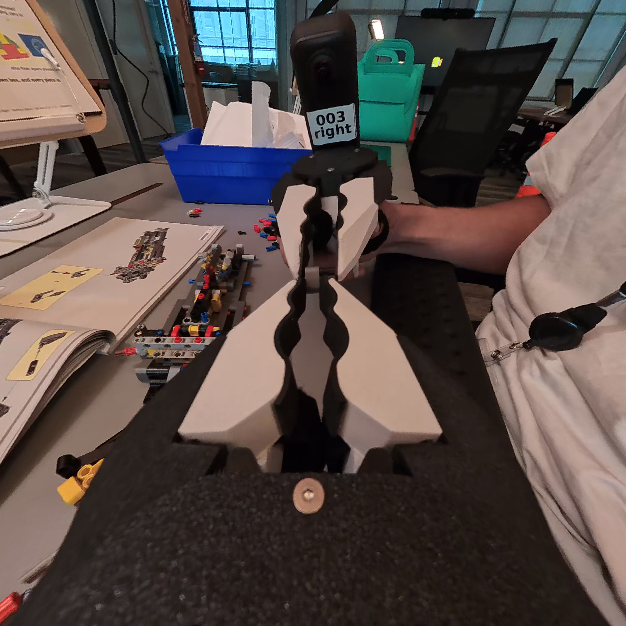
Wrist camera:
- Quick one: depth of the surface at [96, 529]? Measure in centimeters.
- 4.8 cm
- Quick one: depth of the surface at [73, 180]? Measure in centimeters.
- 261.8 cm
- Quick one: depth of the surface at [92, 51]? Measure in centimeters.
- 353.9 cm
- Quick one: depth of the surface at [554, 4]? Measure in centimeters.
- 438.3 cm
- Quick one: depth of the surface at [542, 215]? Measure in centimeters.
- 29.6 cm
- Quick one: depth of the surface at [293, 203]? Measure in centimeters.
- 19.5 cm
